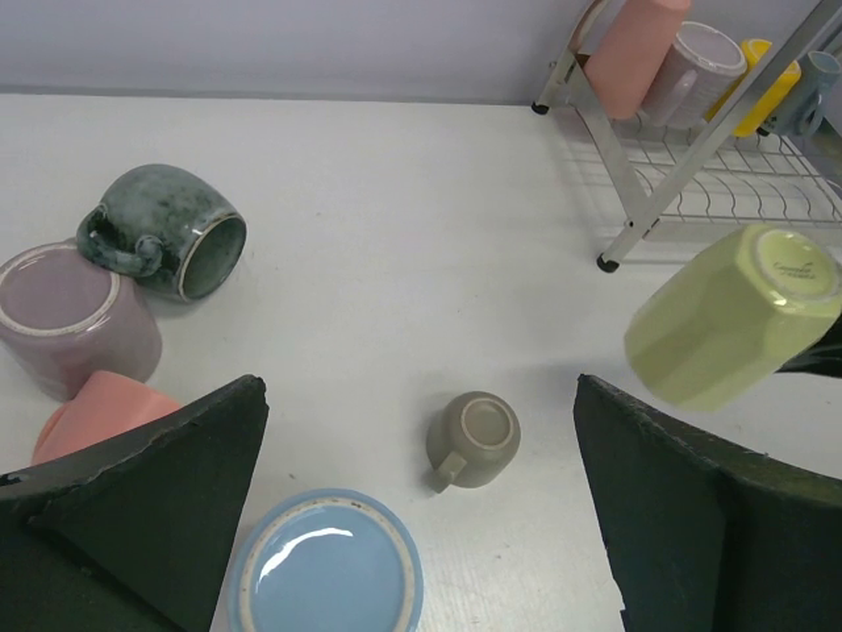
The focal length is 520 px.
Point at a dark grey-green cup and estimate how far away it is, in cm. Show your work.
Pixel: (162, 229)
Endpoints: (101, 197), (234, 264)
Span in pixels = sqrt((234 - 101)^2 + (264 - 197)^2) = 149 px
Physical span: about 10.8 cm
Depth = focal length * physical span / span in pixels = 520 * 10.8 / 149 = 37.7 cm
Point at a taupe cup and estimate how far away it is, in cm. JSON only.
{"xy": [475, 437], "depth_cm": 36.5}
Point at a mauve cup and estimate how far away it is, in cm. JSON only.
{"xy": [76, 319], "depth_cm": 31.3}
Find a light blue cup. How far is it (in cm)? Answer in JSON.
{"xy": [329, 562], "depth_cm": 27.4}
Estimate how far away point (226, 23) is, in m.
0.533
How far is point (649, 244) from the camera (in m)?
0.593
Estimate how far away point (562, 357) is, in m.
0.483
